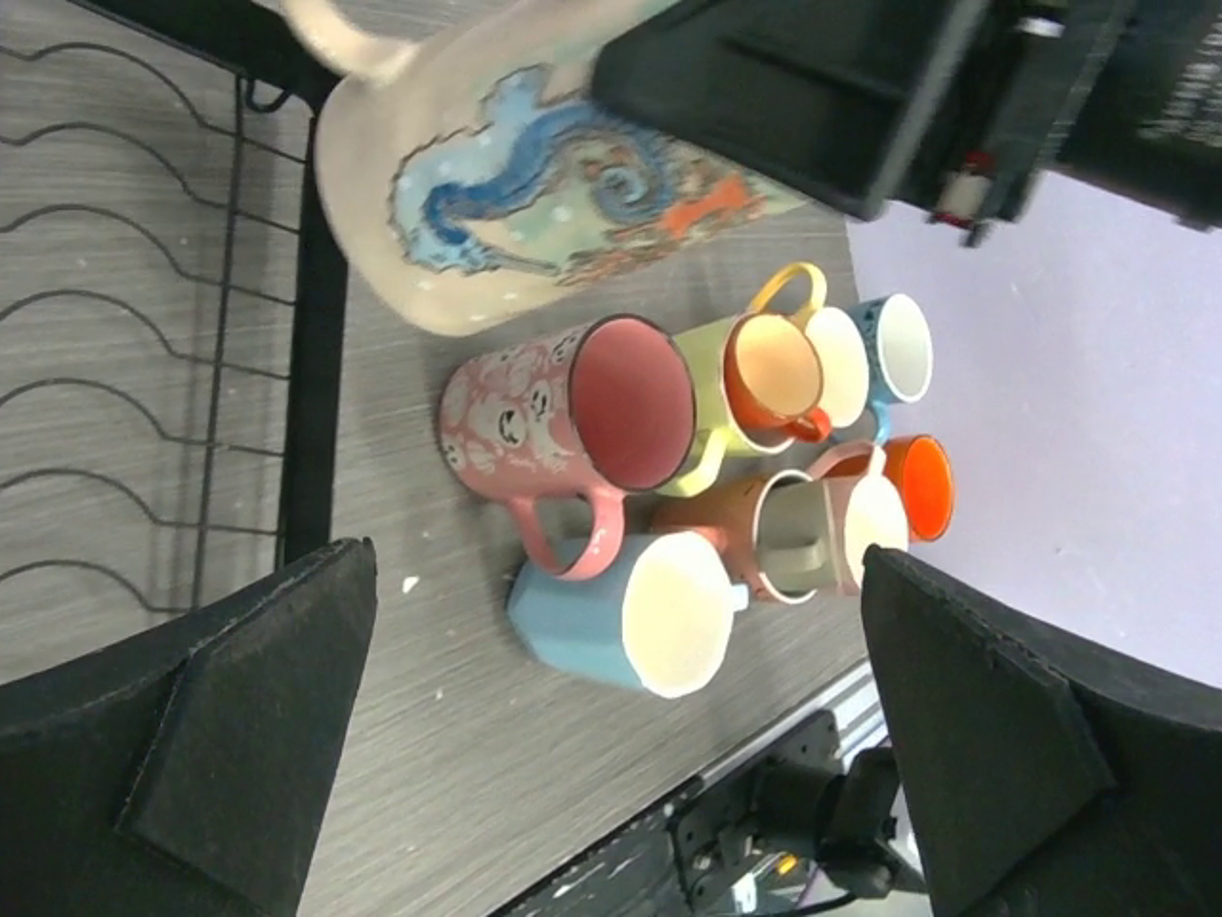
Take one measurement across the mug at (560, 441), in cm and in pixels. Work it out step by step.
Real span ≈ 12.4 cm
Edges: (496, 499), (671, 342)
Span in the image = sqrt((671 - 496)^2 + (499 - 342)^2) = 235 px
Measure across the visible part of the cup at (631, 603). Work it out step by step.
Real span ≈ 11.9 cm
Edges: (518, 575), (729, 628)
Span in the image = sqrt((729 - 518)^2 + (628 - 575)^2) = 218 px
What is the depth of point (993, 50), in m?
0.18
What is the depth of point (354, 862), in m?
0.41
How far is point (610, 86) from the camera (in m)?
0.20
